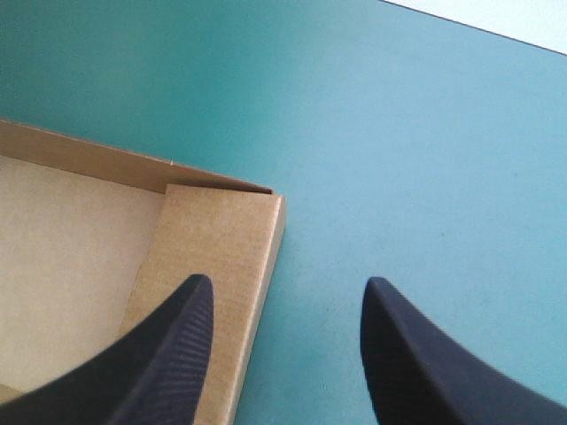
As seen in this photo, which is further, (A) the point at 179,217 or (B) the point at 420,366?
(A) the point at 179,217

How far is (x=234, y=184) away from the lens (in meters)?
0.30

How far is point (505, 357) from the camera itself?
1.122ft

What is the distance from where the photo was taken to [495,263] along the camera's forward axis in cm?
36.1

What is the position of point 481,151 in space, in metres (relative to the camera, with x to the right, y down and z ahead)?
(0.173, -0.035, 0.385)

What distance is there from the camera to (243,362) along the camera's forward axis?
281 millimetres

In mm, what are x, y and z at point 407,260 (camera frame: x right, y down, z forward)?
(103, 57, 364)

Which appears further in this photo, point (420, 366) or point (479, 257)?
point (479, 257)

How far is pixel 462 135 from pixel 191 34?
0.27 metres

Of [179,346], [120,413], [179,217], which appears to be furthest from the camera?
[179,217]

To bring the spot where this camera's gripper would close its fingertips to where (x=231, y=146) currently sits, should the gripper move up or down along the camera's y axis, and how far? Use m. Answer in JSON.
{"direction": "up", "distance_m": 0.073}

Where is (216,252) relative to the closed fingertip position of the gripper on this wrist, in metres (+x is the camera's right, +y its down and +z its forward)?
(-0.047, 0.010, 0.177)

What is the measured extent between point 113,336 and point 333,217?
0.661 ft

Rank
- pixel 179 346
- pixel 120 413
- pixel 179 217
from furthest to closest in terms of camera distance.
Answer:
1. pixel 179 217
2. pixel 179 346
3. pixel 120 413

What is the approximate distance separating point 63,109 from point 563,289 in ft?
1.48

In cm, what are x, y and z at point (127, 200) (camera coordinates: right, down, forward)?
(-13.3, 0.7, 37.6)

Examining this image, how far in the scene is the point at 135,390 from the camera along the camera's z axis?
0.07m

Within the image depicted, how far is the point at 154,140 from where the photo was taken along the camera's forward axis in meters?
0.39

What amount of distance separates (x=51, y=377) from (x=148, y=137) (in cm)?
20.7

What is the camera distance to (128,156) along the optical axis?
291 millimetres

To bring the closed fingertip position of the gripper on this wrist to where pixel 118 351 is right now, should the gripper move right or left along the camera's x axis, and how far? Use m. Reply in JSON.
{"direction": "left", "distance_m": 0.031}

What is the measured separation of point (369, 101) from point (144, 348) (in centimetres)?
35.1

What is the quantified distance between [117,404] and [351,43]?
39.8 centimetres

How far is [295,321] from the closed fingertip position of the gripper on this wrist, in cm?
23.9

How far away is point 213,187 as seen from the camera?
1.037 feet

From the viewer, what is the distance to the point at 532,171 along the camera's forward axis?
379mm

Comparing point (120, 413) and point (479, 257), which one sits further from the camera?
point (479, 257)
